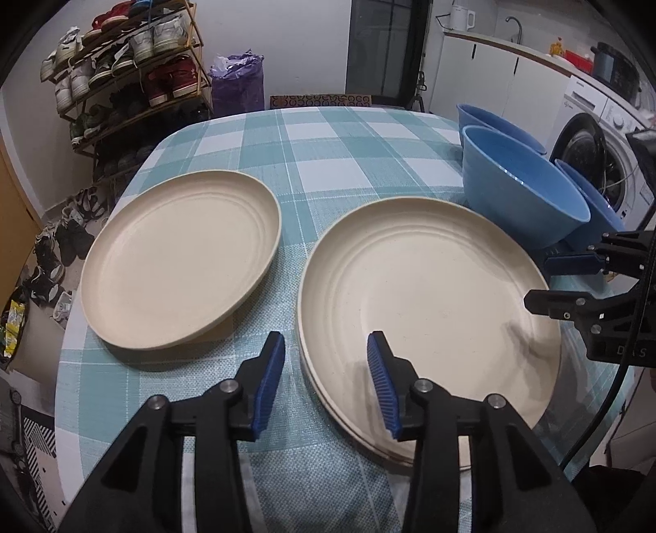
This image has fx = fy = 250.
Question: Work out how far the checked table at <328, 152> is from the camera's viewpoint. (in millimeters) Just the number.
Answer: 316

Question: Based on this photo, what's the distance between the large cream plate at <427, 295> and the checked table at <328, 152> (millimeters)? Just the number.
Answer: 242

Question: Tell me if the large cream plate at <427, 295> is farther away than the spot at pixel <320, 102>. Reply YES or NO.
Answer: NO.

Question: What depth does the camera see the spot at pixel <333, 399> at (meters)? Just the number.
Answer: 0.116

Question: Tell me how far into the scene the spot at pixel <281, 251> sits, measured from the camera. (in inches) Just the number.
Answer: 8.0

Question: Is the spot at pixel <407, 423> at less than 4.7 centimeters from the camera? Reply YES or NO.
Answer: NO.

